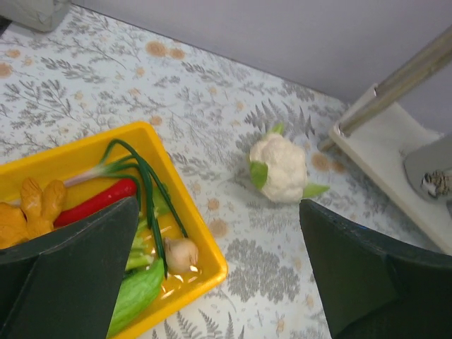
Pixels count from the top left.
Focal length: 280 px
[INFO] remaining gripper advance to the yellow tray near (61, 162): 154 millimetres
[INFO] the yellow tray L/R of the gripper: left
